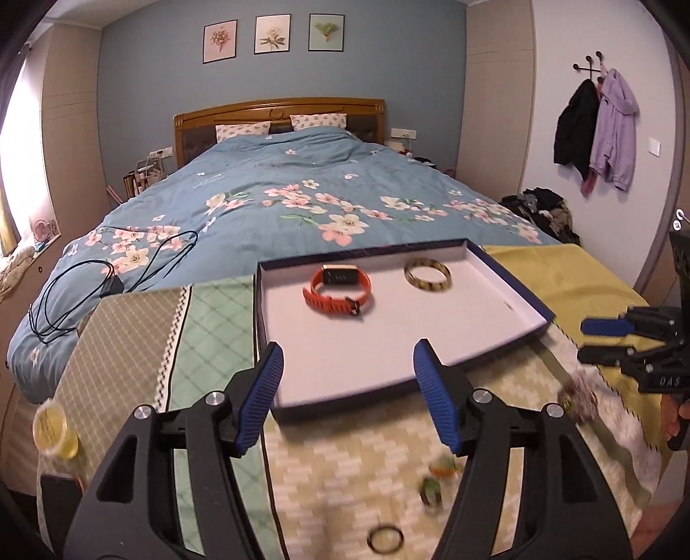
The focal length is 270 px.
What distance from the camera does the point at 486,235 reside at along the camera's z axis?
0.65 m

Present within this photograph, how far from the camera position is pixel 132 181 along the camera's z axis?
1572 millimetres

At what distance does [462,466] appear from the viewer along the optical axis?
14.0cm

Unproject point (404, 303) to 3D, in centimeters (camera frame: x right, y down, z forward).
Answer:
(6.2, 2.8, 28.8)

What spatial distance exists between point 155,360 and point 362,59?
97.57 inches

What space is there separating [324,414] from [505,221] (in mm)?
872

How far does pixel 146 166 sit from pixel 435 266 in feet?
8.46

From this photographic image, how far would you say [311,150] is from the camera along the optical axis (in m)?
1.54

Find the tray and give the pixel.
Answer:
[389,378]

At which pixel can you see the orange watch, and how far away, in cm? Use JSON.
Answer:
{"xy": [339, 290], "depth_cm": 30.3}

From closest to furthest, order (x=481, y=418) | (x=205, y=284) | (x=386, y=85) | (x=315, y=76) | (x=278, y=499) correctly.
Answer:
(x=481, y=418)
(x=278, y=499)
(x=205, y=284)
(x=315, y=76)
(x=386, y=85)

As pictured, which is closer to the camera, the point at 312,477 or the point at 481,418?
the point at 481,418

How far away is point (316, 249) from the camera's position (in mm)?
504

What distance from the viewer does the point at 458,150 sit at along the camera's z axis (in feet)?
7.70

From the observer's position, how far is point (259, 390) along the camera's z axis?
3.28 inches

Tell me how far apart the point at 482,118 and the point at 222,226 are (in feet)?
7.92

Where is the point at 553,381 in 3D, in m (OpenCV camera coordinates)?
(0.203, 0.104, 0.190)

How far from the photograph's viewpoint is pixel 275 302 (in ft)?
0.92

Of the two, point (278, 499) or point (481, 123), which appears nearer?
point (278, 499)
